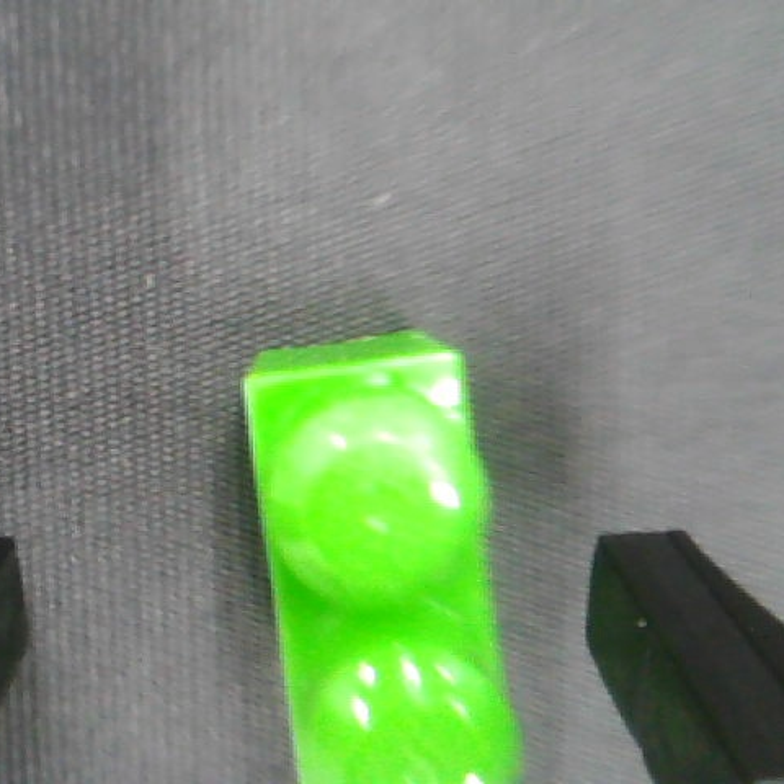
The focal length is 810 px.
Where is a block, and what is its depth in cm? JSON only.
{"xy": [369, 469], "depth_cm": 10.5}
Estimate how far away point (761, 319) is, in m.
0.148
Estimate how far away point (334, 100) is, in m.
0.143
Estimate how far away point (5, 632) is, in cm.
10.3
